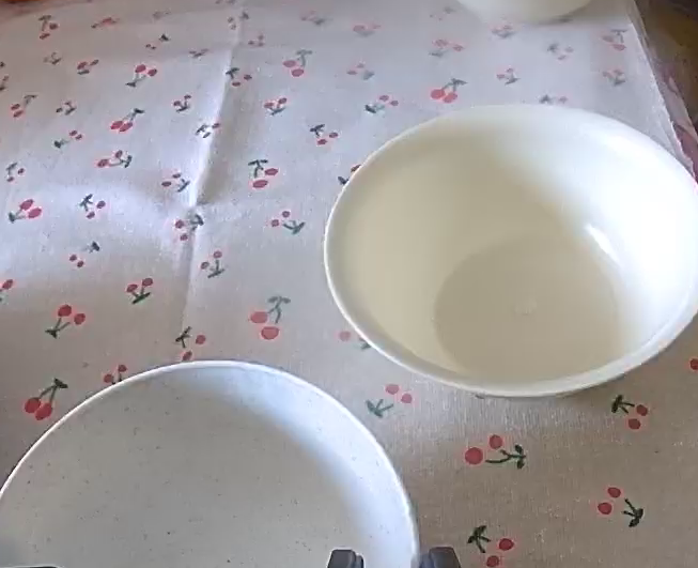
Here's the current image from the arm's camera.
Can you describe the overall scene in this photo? A camera looks down at a table covered with a patterned cloth, with pale dishes set on it. A deep bowl sits on the right, a plate is at the lower left, and part of another dish shows at the top edge. The tips of a dark gripper are visible at the bottom.
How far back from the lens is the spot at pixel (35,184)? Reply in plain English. Roughly 35 centimeters.
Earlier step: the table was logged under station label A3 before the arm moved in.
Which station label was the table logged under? A3
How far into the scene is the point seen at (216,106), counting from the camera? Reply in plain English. The point seen at (216,106) sits about 37 centimeters away.
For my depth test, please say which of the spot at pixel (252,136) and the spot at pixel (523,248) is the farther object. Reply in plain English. The spot at pixel (252,136) is deeper.
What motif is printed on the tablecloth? It is printed with small red cherries with green stems and leaves.
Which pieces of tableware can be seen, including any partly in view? A plate and two bowls
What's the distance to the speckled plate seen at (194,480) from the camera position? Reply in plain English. The speckled plate seen at (194,480) sits about 18 centimeters away.
